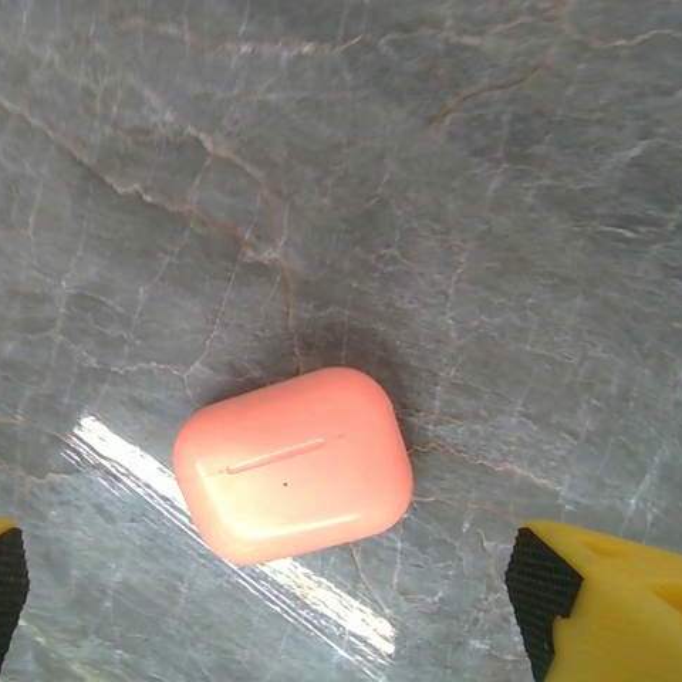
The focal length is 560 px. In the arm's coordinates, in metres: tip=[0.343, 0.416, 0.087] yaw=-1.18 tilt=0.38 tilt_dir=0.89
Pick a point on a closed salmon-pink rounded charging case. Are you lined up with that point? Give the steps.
Closed salmon-pink rounded charging case: pixel (293, 462)
Where the gripper would land: (300, 458)
Error right in the image ≈ -0.002 m
Error up in the image ≈ -0.001 m
Image right, in the arm's axes = (cos(yaw), sin(yaw)) = (cos(-1.18), sin(-1.18)) = (0.381, -0.925)
Image up, in the arm's axes = (-sin(yaw), cos(yaw)) = (0.925, 0.381)
Move = error right * image right + error up * image up = -0.002 * (0.381, -0.925) + (-0.001) * (0.925, 0.381) = (-0.002, 0.001) m
Goal = tip + move = (0.343, 0.416) + (-0.002, 0.001) = (0.341, 0.417) m
Distance to move = sqrt((-0.002)^2 + 0.001^2) = 0.002 m
Lined up (within 0.02 m)? 0.002 < 0.02, so yes
